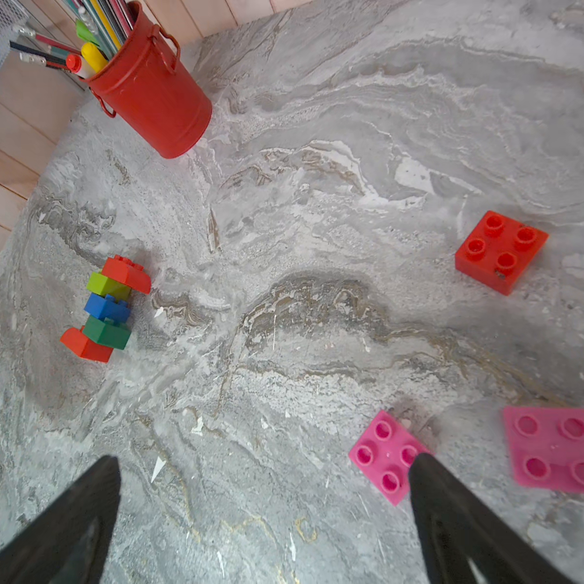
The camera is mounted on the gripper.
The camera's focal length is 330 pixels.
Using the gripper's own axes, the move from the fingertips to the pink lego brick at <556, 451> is 128 millimetres right, 38 millimetres down and 38 millimetres forward.
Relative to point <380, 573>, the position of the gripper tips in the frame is higher.
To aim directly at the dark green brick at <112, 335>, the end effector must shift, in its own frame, down.
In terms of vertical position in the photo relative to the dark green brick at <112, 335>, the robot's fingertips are further down.
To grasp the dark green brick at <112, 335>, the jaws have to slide left.
